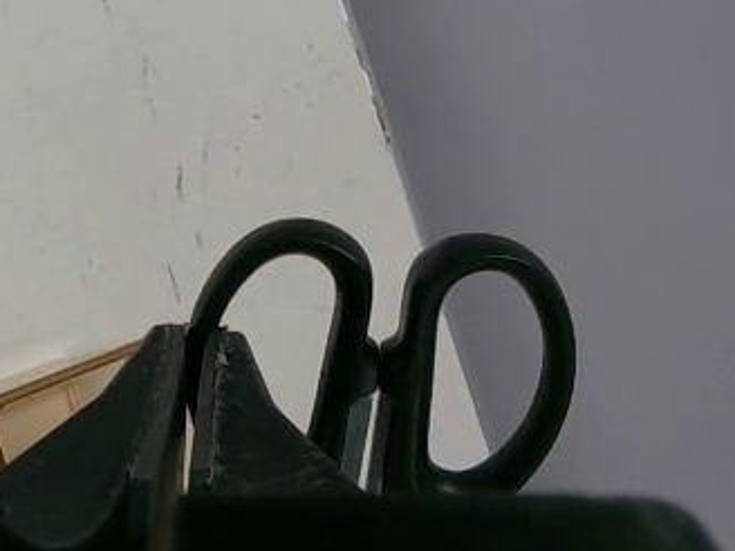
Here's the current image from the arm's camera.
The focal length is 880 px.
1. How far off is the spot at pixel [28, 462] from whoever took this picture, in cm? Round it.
8
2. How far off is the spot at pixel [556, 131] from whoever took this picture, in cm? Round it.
50
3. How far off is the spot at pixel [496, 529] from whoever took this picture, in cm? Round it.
3
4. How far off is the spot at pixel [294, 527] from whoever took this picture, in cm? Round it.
3
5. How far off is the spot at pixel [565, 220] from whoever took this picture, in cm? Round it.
52
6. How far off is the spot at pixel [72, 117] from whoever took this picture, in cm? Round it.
32
